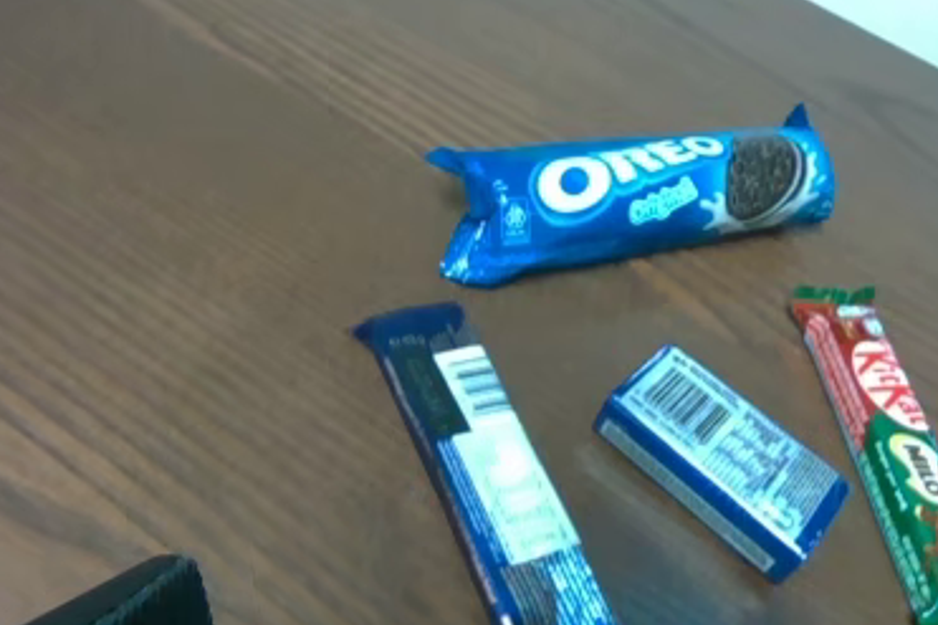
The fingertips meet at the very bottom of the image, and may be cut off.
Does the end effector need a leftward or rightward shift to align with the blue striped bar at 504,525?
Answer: left
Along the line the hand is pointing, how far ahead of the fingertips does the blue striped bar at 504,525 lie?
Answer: 0.10 m
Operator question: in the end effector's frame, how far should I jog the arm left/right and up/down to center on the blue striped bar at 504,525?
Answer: 0.02 m to the left / 0.08 m down
